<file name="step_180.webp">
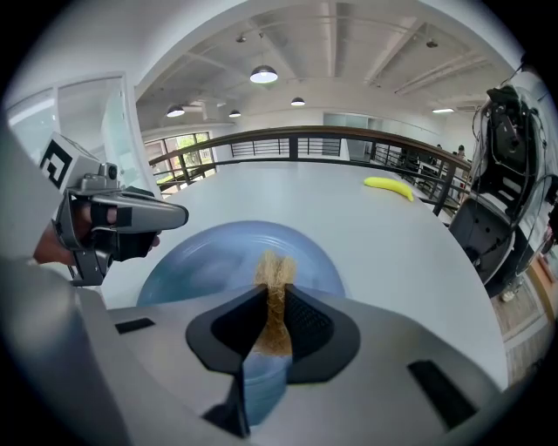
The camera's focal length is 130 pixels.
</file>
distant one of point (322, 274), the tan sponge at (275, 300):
point (322, 274)
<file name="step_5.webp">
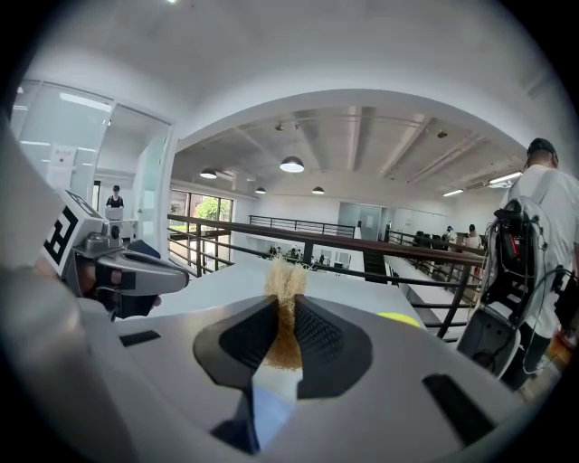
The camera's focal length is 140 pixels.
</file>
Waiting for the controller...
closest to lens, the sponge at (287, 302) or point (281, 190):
the sponge at (287, 302)
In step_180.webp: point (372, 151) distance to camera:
454 centimetres
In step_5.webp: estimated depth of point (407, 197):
473 centimetres
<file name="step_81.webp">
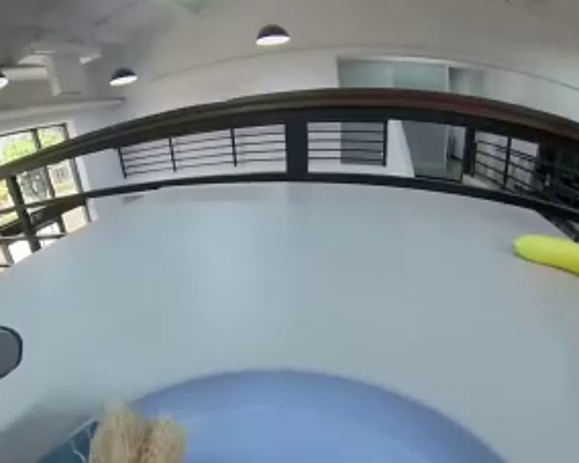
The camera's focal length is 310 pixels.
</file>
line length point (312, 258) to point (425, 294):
14 centimetres
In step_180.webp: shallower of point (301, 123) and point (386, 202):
point (386, 202)
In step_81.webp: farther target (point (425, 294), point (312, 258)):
point (312, 258)
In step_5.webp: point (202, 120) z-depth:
140 centimetres
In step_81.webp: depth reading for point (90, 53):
439 centimetres
